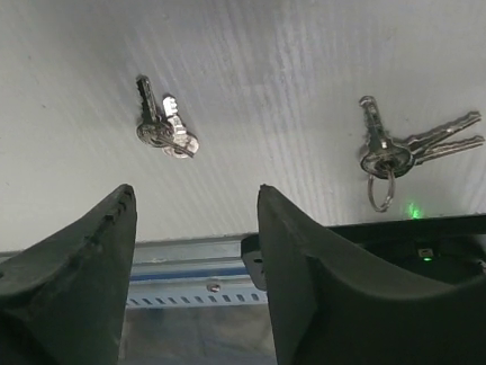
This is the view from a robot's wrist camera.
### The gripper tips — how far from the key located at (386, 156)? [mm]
81 mm.

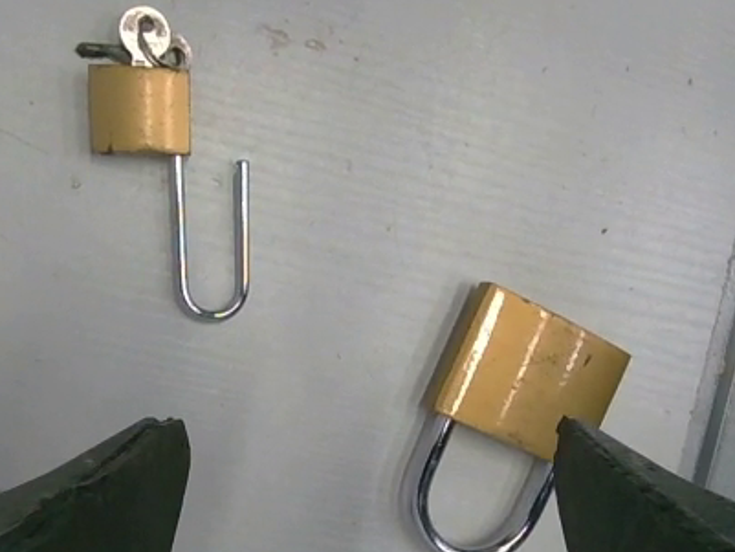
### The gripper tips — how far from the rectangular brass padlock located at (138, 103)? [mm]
132 mm.

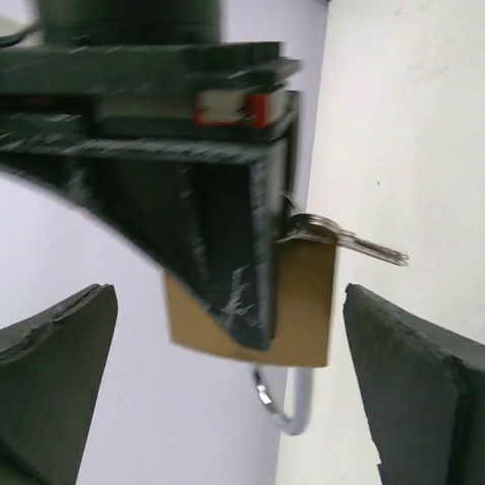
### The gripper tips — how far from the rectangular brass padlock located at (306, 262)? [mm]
33 mm.

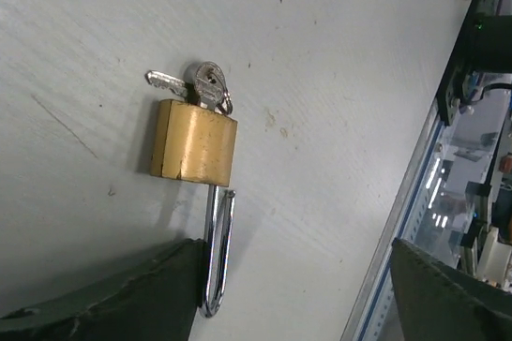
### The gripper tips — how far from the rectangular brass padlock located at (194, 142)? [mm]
57 mm.

